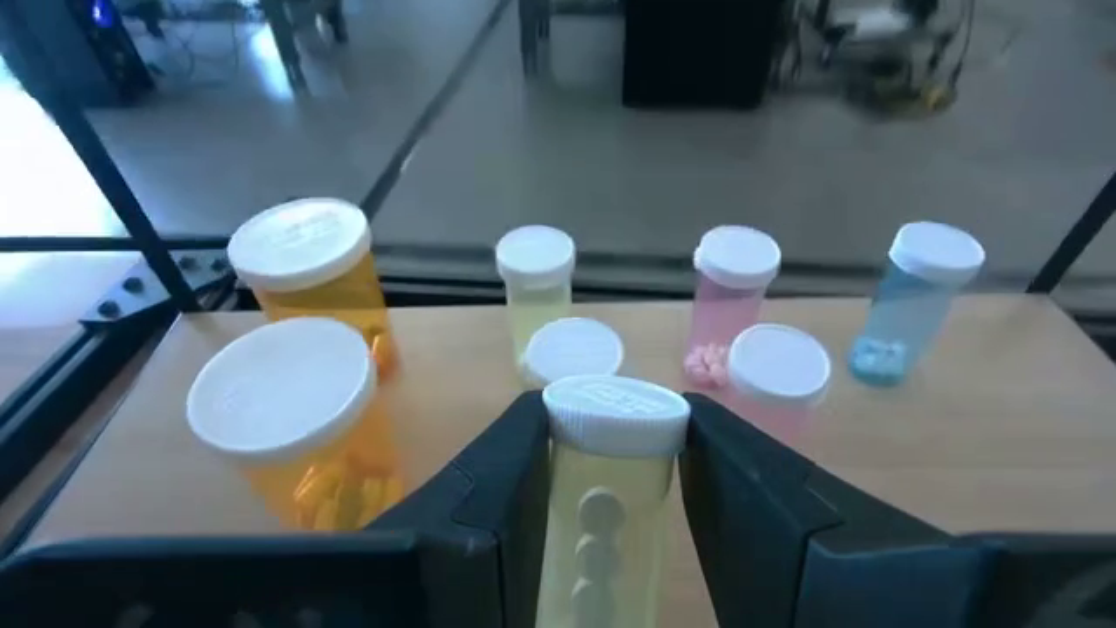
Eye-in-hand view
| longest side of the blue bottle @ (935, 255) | 0.065 m |
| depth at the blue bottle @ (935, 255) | 0.192 m |
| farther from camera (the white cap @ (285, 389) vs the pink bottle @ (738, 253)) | the pink bottle |
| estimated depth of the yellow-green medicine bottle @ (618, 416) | 0.096 m |
